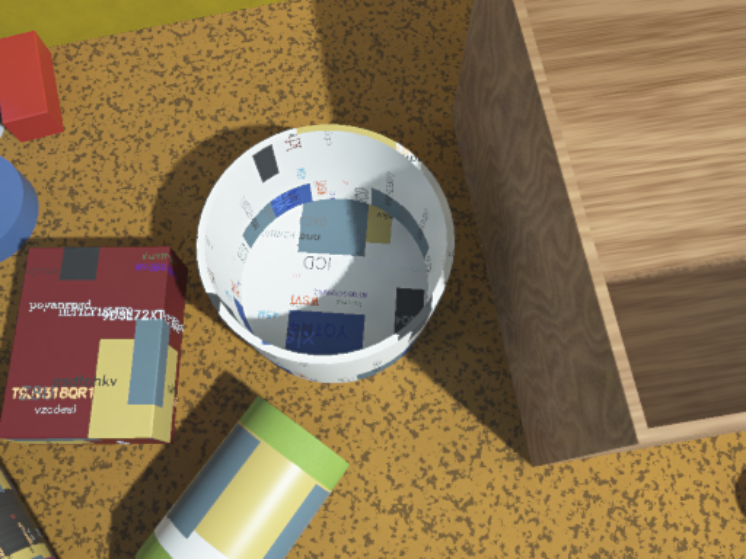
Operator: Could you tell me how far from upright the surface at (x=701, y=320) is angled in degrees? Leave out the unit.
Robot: 90
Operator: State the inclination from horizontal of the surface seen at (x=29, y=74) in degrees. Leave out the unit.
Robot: 0
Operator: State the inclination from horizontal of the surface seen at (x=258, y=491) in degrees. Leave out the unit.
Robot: 8
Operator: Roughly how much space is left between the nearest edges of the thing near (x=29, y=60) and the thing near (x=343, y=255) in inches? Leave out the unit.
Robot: 5.6
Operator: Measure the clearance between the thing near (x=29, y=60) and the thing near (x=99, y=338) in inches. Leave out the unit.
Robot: 3.6
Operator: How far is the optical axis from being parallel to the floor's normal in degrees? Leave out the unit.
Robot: 18
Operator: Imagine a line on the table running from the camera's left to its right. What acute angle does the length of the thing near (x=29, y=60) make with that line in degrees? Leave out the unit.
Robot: 74
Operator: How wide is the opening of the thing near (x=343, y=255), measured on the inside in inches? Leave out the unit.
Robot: 4.6
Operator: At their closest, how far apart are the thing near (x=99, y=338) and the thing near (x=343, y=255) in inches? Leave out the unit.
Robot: 1.0
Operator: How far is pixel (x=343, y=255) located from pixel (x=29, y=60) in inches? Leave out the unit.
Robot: 9.1
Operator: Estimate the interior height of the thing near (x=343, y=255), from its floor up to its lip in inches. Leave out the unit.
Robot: 2.8
